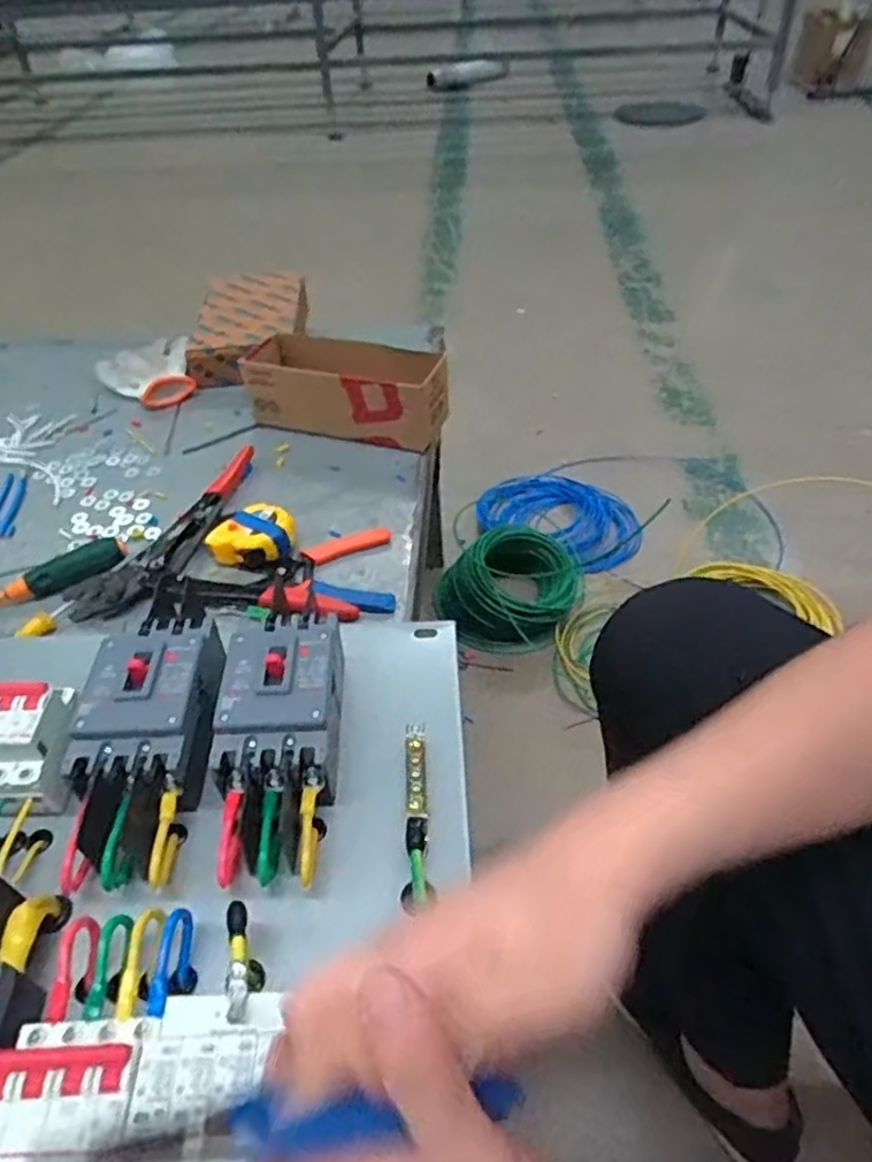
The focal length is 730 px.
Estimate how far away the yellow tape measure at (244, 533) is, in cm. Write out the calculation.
Opposite edges: (204, 539), (296, 539)
Real size ~ 8.9 cm
Size in pixels = 296 - 204 = 92 px
Depth = focal length * real size / size in pixels = 730 * 8.9 / 92 = 70.6 cm
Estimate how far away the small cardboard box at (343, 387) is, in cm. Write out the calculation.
Opposite edges: (242, 378), (447, 404)
Real size ~ 23.9 cm
Size in pixels = sqrt((447 - 242)**2 + (404 - 378)**2) = 207 px
Depth = focal length * real size / size in pixels = 730 * 23.9 / 207 = 84.3 cm
